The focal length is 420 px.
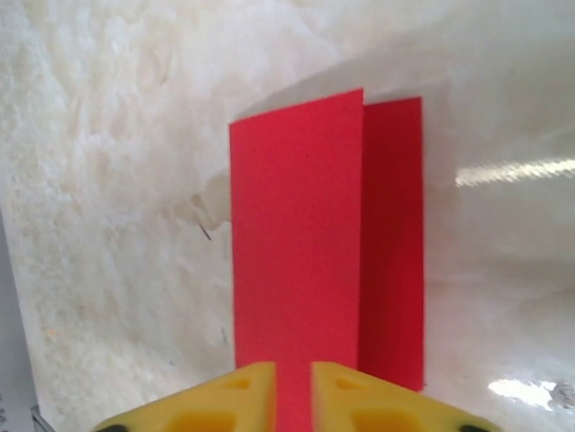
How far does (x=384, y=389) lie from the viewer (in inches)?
2.93

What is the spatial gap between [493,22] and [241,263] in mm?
125

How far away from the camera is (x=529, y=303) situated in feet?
0.368

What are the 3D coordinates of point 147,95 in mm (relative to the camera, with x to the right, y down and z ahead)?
(-80, -69, 239)

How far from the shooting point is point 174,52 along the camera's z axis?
214 mm

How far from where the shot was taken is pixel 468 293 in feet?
0.406

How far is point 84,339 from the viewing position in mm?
387

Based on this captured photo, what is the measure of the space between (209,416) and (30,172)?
1.469 feet

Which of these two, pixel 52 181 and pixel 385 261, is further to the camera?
pixel 52 181

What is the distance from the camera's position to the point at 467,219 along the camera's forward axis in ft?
0.397

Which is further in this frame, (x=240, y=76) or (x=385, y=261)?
(x=240, y=76)

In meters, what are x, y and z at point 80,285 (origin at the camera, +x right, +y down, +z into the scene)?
(-0.187, 0.063, 0.373)

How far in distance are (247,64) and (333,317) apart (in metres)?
0.110

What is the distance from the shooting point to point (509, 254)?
0.375 ft

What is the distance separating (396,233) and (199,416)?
8.7cm

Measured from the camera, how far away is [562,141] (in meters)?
0.102

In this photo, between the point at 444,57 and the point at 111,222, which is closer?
the point at 444,57

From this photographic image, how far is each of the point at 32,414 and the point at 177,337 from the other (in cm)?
52.8

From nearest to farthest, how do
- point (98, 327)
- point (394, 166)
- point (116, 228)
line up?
point (394, 166), point (116, 228), point (98, 327)

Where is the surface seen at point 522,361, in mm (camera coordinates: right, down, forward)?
(67, 41, 115)

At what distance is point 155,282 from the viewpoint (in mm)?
267

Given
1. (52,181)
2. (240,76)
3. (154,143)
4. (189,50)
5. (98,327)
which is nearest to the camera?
(240,76)

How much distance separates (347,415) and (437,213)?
3.08 inches
